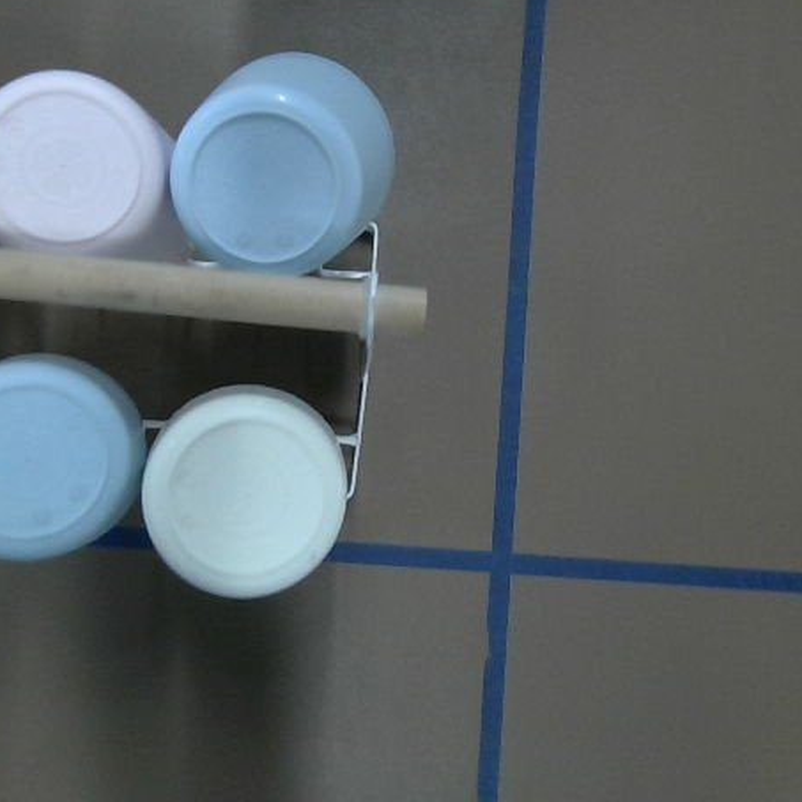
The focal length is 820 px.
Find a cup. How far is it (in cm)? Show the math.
Pixel: (282, 172)
Edge pixels: (210, 95), (353, 238)
Size in the image = sqrt((353 - 210)^2 + (238 - 95)^2) = 202 px
Physical size: about 5.7 cm
Depth = focal length * physical size / size in the image = 820 * 5.7 / 202 = 23.1 cm
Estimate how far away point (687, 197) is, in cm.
40.2
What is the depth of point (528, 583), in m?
0.385
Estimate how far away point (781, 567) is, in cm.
38.8
